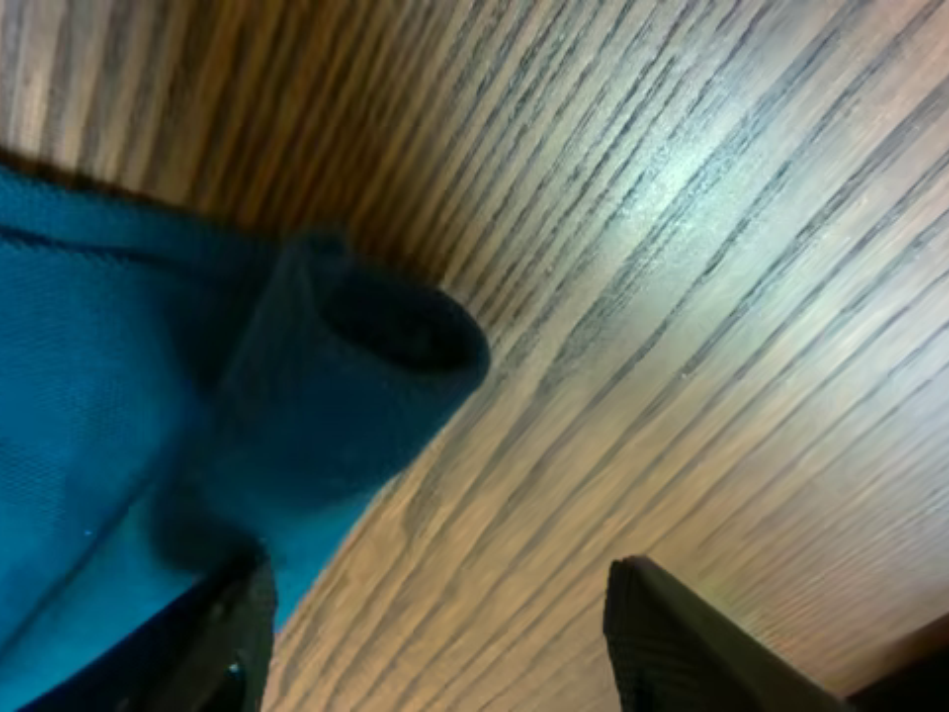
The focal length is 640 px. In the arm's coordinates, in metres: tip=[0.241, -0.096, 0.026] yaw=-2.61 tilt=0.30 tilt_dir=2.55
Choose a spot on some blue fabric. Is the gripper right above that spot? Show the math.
Blue fabric: pixel (131, 392)
Where the gripper would land: (416, 426)
Offset right in the picture ≈ -0.048 m
Offset up in the picture ≈ 0.013 m
Picture right, in the arm's axes = (cos(yaw), sin(yaw)) = (cos(-2.61), sin(-2.61)) = (-0.862, -0.507)
Picture up, in the arm's axes = (-sin(yaw), cos(yaw)) = (0.507, -0.862)
Move = offset right × picture right + offset up × picture up = -0.048 × (-0.862, -0.507) + 0.013 × (0.507, -0.862) = (0.048, 0.013) m
New position = tip + move = (0.241, -0.096) + (0.048, 0.013) = (0.289, -0.083) m
Length of the move = √(0.048² + 0.013²) = 0.050 m
Lined up (within 0.02 m)? 0.050 ≥ 0.02, so no
